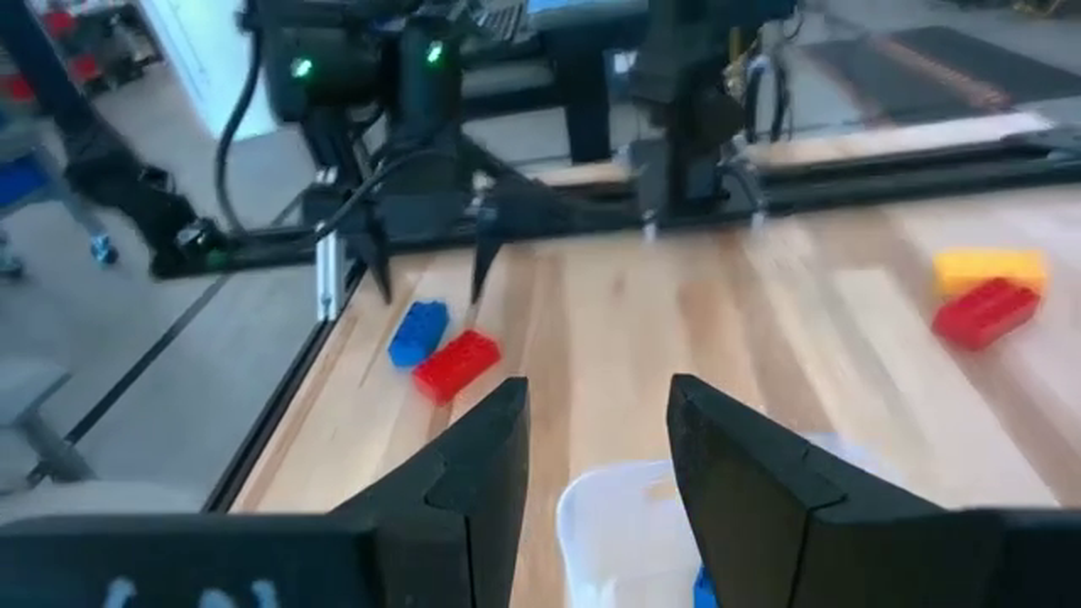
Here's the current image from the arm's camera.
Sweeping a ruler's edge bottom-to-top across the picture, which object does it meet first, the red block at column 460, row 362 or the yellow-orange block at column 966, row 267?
the red block
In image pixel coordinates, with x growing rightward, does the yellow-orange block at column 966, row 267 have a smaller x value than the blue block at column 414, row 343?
no
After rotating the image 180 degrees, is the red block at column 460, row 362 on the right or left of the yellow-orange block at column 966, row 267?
right
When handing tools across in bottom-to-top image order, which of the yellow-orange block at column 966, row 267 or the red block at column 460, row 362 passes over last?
the yellow-orange block
